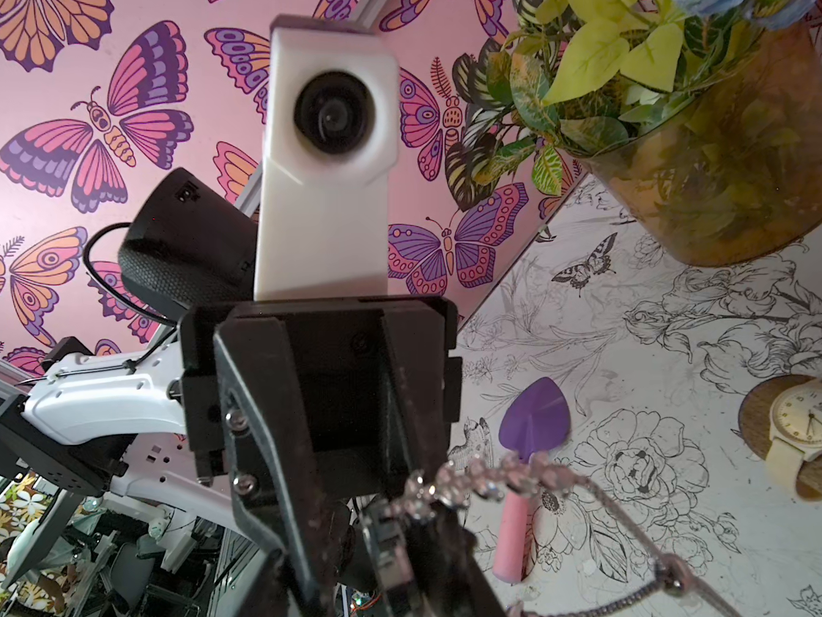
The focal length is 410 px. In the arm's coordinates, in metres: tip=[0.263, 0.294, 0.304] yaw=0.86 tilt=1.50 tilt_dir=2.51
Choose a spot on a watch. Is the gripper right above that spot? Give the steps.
Watch: pixel (815, 413)
Going straight down, the gripper lands at: (369, 574)
Offset right in the image ≈ 0.109 m
Offset up in the image ≈ 0.106 m
Image right, in the arm's axes = (cos(yaw), sin(yaw)) = (cos(0.86), sin(0.86)) = (0.652, 0.758)
Image up, in the arm's axes = (-sin(yaw), cos(yaw)) = (-0.758, 0.652)
Move = offset right × image right + offset up × image up = 0.109 × (0.652, 0.758) + 0.106 × (-0.758, 0.652) = (-0.009, 0.152) m
New position = tip + move = (0.263, 0.294) + (-0.009, 0.152) = (0.254, 0.446) m
Length of the move = √((-0.009)² + 0.152²) = 0.152 m
Lined up (within 0.02 m)? 0.152 ≥ 0.02, so no
